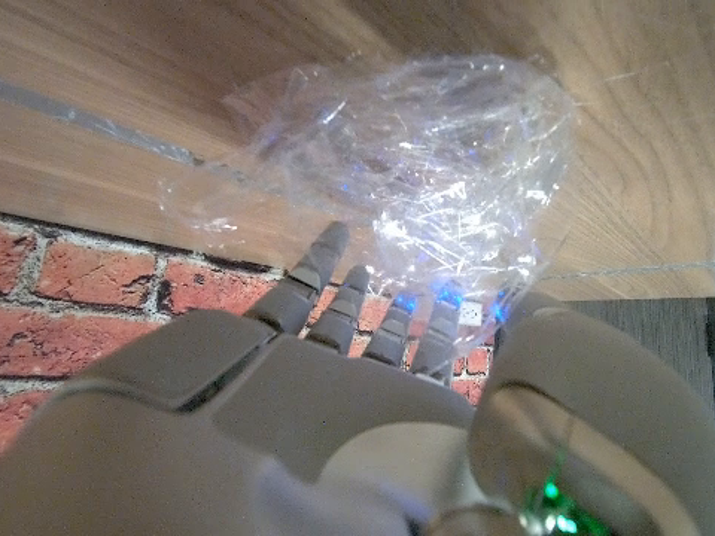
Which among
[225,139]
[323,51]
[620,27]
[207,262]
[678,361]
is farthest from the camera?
[678,361]

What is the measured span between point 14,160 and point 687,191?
15.12 inches

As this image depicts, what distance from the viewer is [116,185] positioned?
253mm

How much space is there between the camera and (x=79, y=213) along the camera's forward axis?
331mm

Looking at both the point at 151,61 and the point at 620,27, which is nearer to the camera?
the point at 620,27

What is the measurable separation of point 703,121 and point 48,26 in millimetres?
224

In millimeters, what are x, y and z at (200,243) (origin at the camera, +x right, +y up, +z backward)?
(-173, 25, -404)

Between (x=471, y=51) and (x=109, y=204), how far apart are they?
30.1cm

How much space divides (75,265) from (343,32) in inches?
15.80

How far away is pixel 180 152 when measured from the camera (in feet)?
0.62

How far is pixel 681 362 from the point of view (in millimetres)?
1181

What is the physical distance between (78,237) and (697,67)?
19.30 inches

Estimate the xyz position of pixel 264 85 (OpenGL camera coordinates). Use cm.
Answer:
(-3.1, 5.9, -12.4)

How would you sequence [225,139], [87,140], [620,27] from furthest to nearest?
[87,140]
[225,139]
[620,27]

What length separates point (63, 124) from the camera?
17.9 cm

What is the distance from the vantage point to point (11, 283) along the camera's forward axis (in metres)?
0.35

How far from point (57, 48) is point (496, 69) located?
146mm

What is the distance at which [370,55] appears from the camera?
0.11 meters

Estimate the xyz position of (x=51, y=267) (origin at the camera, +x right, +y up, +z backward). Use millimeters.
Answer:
(-296, 0, -372)

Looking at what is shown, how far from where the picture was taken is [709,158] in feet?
0.42

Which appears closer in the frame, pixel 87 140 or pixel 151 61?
pixel 151 61

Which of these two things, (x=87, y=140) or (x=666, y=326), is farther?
(x=666, y=326)

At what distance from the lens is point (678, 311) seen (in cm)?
122.8
